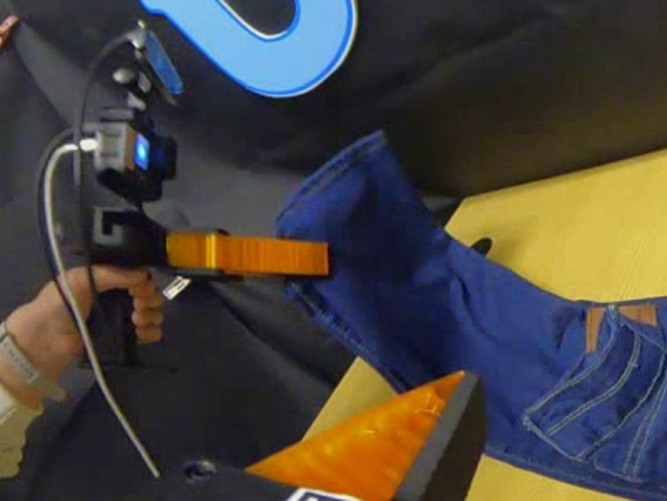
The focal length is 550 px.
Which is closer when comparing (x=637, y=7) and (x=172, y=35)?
(x=637, y=7)

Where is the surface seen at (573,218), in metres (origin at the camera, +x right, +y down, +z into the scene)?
(0.277, -0.039, 0.572)

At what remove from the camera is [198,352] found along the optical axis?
39.74 inches

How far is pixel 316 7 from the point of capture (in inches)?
21.14

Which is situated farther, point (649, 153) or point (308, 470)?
point (649, 153)

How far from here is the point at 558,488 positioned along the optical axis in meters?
0.367

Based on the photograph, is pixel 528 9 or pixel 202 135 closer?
pixel 528 9

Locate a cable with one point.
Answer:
(85, 337)

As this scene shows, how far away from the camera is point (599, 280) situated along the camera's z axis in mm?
473

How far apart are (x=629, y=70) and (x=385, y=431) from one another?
443 mm

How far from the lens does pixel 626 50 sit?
1.259ft

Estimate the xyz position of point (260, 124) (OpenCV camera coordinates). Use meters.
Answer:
(-0.121, -0.205, 0.800)

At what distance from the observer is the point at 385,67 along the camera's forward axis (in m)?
0.566

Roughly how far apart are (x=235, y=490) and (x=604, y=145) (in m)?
0.560

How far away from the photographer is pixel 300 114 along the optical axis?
0.727 meters

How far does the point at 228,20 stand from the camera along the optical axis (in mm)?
634

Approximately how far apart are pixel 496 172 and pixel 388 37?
0.858 ft
